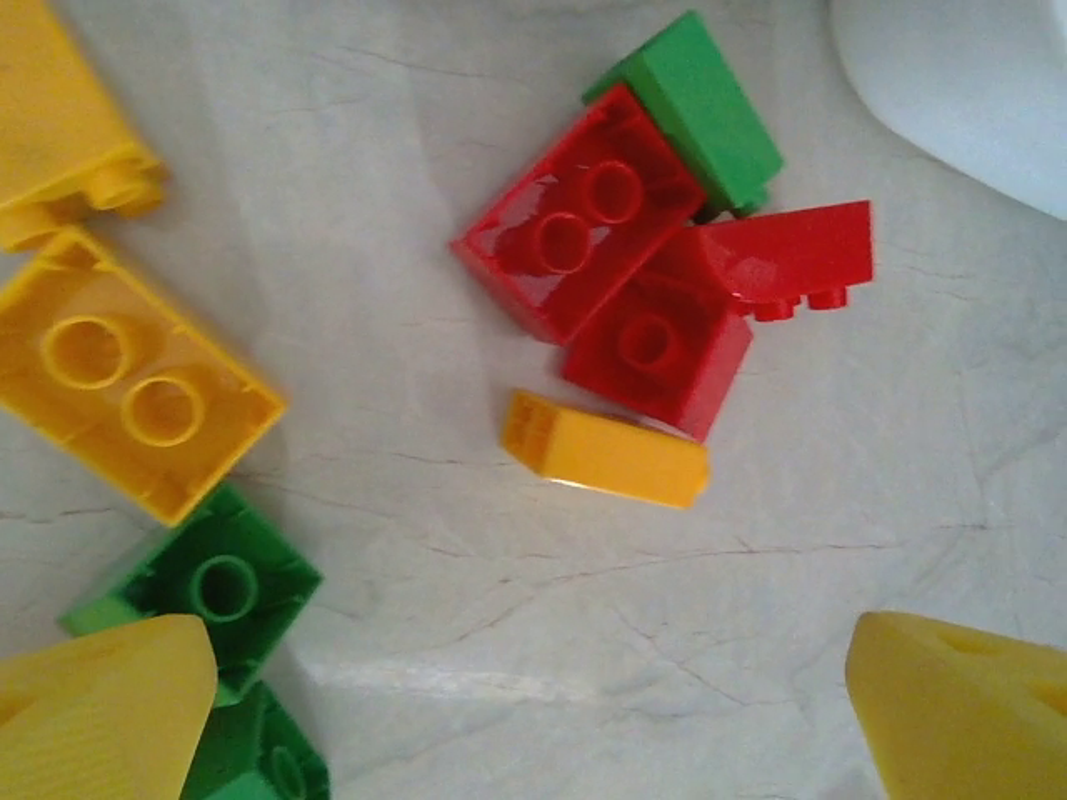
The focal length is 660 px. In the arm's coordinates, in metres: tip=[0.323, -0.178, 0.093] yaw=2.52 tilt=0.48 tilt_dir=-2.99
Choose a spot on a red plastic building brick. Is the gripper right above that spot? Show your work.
Red plastic building brick: at (564, 237)
Going straight down, the gripper lands at: (422, 512)
Gap right in the image: about 0.028 m
Gap up in the image: about 0.064 m
Image right, in the arm's axes = (cos(yaw), sin(yaw)) = (cos(2.52), sin(2.52)) = (-0.813, 0.582)
Image up, in the arm's axes = (-sin(yaw), cos(yaw)) = (-0.582, -0.813)
Move = gap right * image right + gap up * image up = 0.028 * (-0.813, 0.582) + 0.064 * (-0.582, -0.813) = (-0.060, -0.036) m
New position = tip + move = (0.323, -0.178) + (-0.060, -0.036) = (0.263, -0.214) m
Length of the move = sqrt((-0.060)^2 + (-0.036)^2) = 0.070 m
Lined up (within 0.02 m)? 0.070 >= 0.02, so no
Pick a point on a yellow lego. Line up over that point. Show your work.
Yellow lego: at (109, 370)
Going straight down, the gripper lands at: (422, 512)
Gap right in the image: about -0.061 m
Gap up in the image: about 0.037 m
Image right, in the arm's axes = (cos(yaw), sin(yaw)) = (cos(2.52), sin(2.52)) = (-0.813, 0.582)
Image up, in the arm's axes = (-sin(yaw), cos(yaw)) = (-0.582, -0.813)
Move = gap right * image right + gap up * image up = -0.061 * (-0.813, 0.582) + 0.037 * (-0.582, -0.813) = (0.028, -0.066) m
New position = tip + move = (0.323, -0.178) + (0.028, -0.066) = (0.351, -0.244) m
Length of the move = sqrt(0.028^2 + (-0.066)^2) = 0.072 m
Already lined up (within 0.02 m)? 0.072 >= 0.02, so no
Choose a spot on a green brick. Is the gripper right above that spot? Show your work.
Green brick: at (679, 75)
Going straight down, the gripper lands at: (422, 512)
Gap right in the image: about 0.047 m
Gap up in the image: about 0.095 m
Image right, in the arm's axes = (cos(yaw), sin(yaw)) = (cos(2.52), sin(2.52)) = (-0.813, 0.582)
Image up, in the arm's axes = (-sin(yaw), cos(yaw)) = (-0.582, -0.813)
Move = gap right * image right + gap up * image up = 0.047 * (-0.813, 0.582) + 0.095 * (-0.582, -0.813) = (-0.094, -0.050) m
New position = tip + move = (0.323, -0.178) + (-0.094, -0.050) = (0.229, -0.228) m
Length of the move = sqrt((-0.094)^2 + (-0.050)^2) = 0.106 m
Lined up (within 0.02 m)? 0.106 >= 0.02, so no
